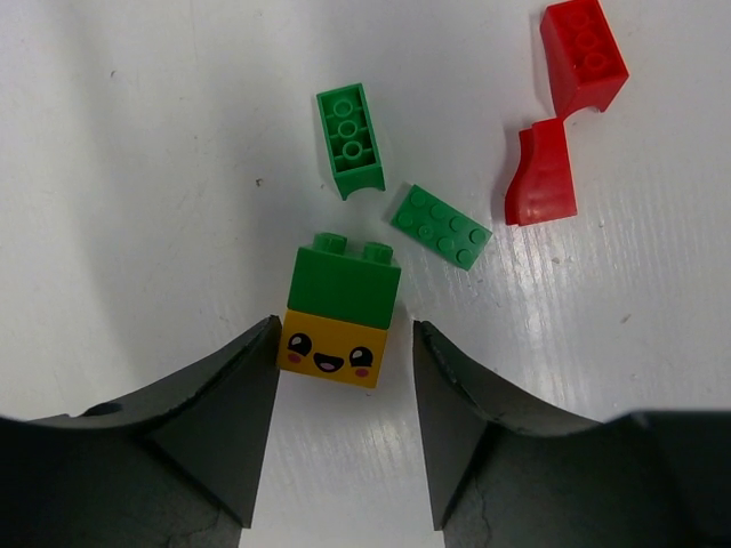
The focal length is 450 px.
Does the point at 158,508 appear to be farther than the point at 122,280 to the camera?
No

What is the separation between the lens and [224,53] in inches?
6.04

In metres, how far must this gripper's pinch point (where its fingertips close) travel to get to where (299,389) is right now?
0.037

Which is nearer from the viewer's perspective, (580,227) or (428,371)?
(428,371)

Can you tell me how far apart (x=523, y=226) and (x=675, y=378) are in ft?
0.277

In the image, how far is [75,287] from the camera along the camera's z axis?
0.545 feet

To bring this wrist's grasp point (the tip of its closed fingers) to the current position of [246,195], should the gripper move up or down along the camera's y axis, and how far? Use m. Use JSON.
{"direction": "up", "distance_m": 0.047}

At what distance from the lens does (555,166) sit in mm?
141

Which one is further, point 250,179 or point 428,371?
point 250,179

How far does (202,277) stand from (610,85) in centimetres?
15.0

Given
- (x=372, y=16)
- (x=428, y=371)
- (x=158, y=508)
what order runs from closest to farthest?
(x=158, y=508) < (x=428, y=371) < (x=372, y=16)

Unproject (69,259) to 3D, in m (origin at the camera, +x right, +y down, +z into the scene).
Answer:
(-0.110, -0.006, 0.165)

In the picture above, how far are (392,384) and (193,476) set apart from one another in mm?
101

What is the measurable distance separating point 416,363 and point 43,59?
0.166 meters

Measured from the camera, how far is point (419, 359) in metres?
0.127

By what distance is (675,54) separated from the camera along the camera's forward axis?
0.489 ft

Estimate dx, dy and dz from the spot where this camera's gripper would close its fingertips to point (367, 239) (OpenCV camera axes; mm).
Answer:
(7, -31, 11)

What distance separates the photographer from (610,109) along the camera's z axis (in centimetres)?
15.2

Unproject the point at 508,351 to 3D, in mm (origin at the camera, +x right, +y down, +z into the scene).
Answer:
(53, 27, 164)

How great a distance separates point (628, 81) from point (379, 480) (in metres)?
0.169

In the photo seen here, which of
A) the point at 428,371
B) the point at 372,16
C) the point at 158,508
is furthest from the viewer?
the point at 372,16

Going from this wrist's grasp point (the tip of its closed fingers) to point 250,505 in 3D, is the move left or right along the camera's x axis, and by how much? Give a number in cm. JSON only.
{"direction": "left", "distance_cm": 2.3}

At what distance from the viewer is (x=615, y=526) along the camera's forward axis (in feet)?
0.114

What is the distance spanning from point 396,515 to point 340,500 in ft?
0.075

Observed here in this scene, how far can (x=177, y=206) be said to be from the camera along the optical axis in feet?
0.528

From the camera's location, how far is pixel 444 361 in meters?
0.106

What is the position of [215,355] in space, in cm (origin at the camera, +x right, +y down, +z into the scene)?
(-3.6, 1.9, 10.9)
